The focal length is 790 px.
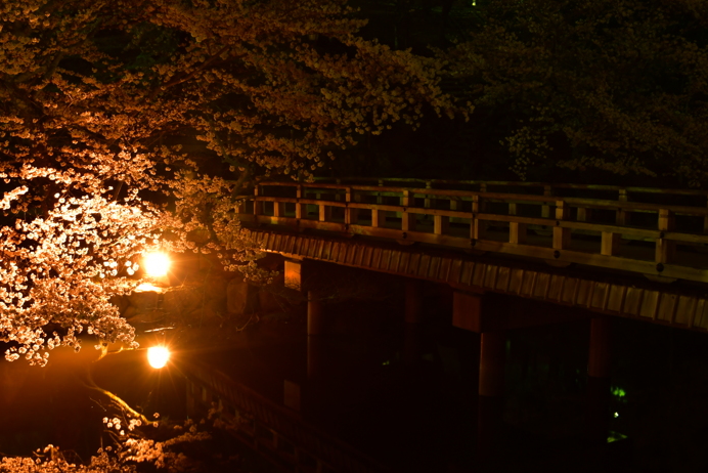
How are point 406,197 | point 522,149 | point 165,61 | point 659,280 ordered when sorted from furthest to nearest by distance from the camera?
point 522,149 → point 165,61 → point 406,197 → point 659,280

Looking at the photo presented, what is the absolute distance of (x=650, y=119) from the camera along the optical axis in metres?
17.6

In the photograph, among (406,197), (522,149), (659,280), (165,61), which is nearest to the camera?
(659,280)

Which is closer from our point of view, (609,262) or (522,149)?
(609,262)

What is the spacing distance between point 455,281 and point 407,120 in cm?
438

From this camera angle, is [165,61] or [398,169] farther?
[398,169]

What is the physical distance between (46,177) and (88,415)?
5719 mm

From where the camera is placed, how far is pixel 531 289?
11.3 metres

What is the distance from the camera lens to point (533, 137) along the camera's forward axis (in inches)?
759

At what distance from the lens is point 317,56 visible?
1482 centimetres

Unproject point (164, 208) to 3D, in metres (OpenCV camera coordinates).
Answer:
(-3.95, -0.58, 16.35)

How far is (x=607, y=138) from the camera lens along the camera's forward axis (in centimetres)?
1819

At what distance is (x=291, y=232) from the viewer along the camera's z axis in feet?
53.6

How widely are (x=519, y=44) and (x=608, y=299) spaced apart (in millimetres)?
9935

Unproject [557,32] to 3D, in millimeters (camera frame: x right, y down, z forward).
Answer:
(4799, -4829, 19242)

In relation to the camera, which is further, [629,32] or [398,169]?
[398,169]

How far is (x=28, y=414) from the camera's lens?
13.1m

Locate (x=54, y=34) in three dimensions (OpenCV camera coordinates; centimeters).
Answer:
(-540, -365, 1422)

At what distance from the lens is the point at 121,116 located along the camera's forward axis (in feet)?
47.4

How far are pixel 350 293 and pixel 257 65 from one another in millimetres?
6116

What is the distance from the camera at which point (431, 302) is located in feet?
67.9

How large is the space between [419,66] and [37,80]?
6.93 meters

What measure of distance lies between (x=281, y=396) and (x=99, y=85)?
645cm
